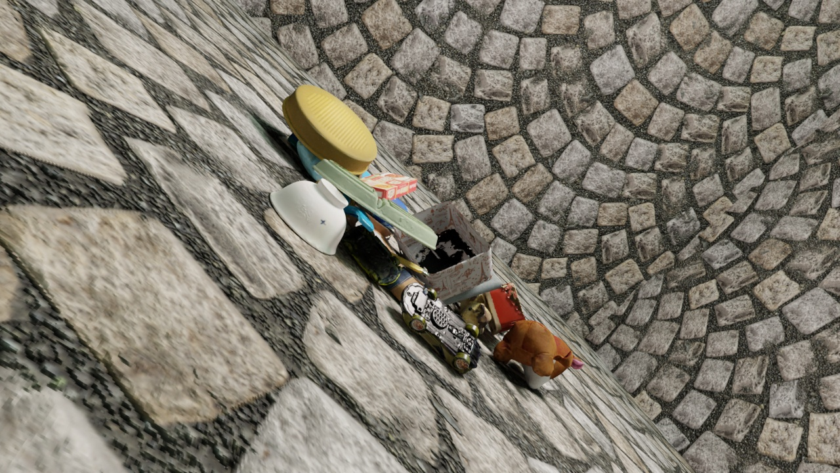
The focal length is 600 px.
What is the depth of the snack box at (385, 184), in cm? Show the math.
Endpoints: (361, 178), (416, 187)
Real size ≈ 10.9 cm
Size in the image = √((416 − 361)² + (187 − 178)²) = 56 px
Depth = focal length × real size / size in the image = 600 × 10.9 / 56 = 116.8 cm
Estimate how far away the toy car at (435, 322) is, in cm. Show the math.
Endpoints: (402, 292), (478, 362)
Real size ≈ 14.6 cm
Size in the image = √((478 − 402)² + (362 − 292)²) = 103 px
Depth = focal length × real size / size in the image = 600 × 14.6 / 103 = 85.0 cm
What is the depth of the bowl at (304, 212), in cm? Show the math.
Endpoints: (271, 192), (333, 255)
Real size ≈ 12.0 cm
Size in the image = √((333 − 271)² + (255 − 192)²) = 88 px
Depth = focal length × real size / size in the image = 600 × 12.0 / 88 = 81.8 cm
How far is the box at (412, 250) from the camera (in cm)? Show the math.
Endpoints: (415, 213), (480, 284)
Real size ≈ 17.6 cm
Size in the image = √((480 − 415)² + (284 − 213)²) = 96 px
Depth = focal length × real size / size in the image = 600 × 17.6 / 96 = 110.0 cm
